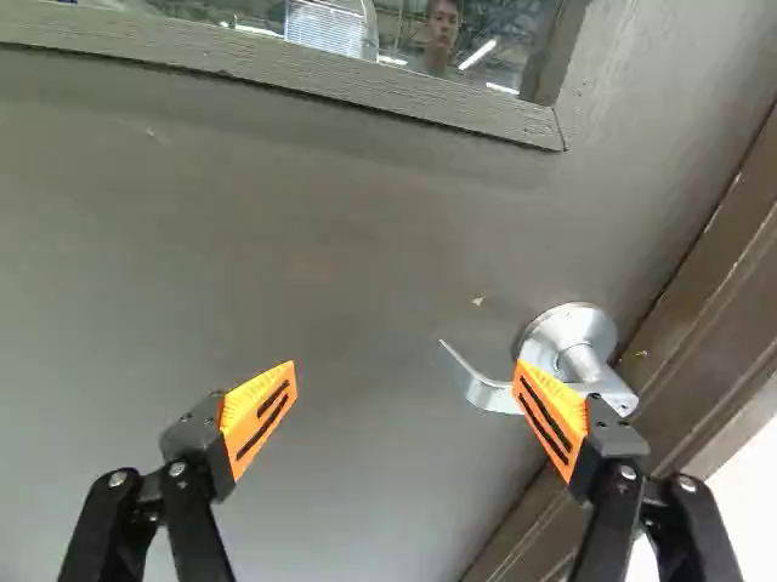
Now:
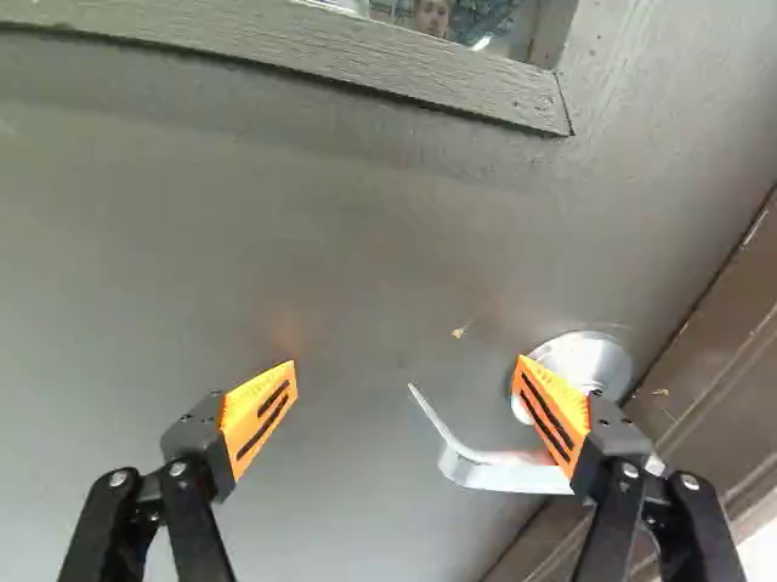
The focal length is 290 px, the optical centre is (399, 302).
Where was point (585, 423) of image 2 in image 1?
moved
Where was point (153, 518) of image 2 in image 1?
on the gripper
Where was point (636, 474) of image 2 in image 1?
on the gripper
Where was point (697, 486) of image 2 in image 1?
on the gripper
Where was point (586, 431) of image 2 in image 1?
moved
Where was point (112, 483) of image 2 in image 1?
on the gripper
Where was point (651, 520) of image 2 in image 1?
on the gripper
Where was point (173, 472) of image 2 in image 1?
on the gripper
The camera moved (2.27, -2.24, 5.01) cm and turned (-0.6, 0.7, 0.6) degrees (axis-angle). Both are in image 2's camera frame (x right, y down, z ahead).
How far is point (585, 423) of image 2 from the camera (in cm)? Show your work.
In image 1: it moved, so can't triangulate
Depth ≈ 12.3 cm
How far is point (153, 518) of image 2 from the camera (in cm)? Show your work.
In image 1: it moves with the camera, so can't triangulate
Depth ≈ 10.3 cm
